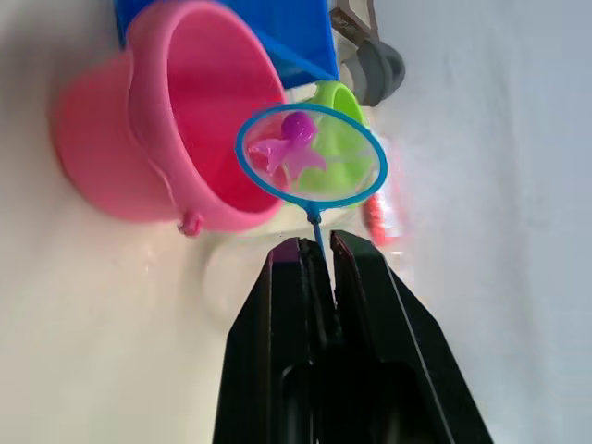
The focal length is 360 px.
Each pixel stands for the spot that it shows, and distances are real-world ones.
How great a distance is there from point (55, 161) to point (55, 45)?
6.8 centimetres

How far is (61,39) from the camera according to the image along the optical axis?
0.690 ft

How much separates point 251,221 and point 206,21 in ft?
0.348

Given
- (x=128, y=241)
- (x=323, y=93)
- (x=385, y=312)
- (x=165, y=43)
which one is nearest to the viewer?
(x=385, y=312)

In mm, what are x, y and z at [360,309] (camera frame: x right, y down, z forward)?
(11, 16, 64)

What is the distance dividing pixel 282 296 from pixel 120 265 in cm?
19.4

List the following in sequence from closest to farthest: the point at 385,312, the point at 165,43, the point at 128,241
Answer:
the point at 385,312, the point at 165,43, the point at 128,241

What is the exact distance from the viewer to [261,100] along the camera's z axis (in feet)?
0.754

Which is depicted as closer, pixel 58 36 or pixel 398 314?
pixel 398 314

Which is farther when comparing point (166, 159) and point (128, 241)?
point (128, 241)

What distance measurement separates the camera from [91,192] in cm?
20.5

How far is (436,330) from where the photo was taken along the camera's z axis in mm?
63

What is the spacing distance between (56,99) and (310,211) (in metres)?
0.161

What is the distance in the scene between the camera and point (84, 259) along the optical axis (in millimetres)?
208

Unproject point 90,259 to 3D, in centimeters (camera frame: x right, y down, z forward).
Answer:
(-12.1, 2.4, 21.1)

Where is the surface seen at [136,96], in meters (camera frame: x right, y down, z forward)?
(-0.066, -0.050, 0.148)

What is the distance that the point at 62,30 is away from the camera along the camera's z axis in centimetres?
21.1

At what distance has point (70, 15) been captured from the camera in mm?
216

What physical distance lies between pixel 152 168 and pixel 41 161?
0.083 m

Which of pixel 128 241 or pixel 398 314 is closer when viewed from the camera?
pixel 398 314

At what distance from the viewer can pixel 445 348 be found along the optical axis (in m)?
0.061

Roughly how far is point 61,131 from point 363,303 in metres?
0.206

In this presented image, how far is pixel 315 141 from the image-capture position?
187mm
